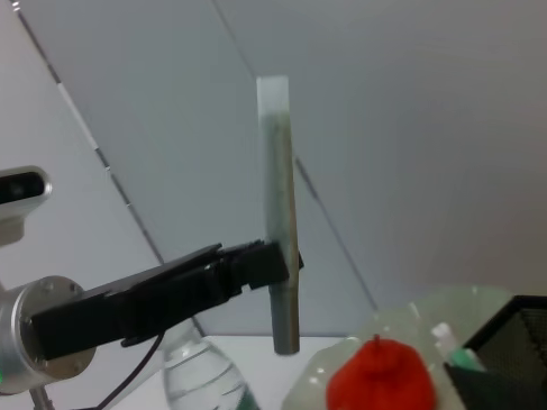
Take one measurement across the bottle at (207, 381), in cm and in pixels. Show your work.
Physical span ≈ 5.5 cm
Opposite edges: (168, 402), (235, 367)
Apparent span = sqrt((235 - 168)^2 + (402 - 367)^2) = 76 px
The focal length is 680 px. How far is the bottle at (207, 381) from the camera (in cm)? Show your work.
Distance = focal length * physical span / apparent span = 680 * 5.5 / 76 = 49.2 cm
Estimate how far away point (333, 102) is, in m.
0.606
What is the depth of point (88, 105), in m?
0.952
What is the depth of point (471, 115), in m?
0.512
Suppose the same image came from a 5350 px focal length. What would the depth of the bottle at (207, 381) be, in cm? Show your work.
Distance = focal length * physical span / apparent span = 5350 * 5.5 / 76 = 387.2 cm
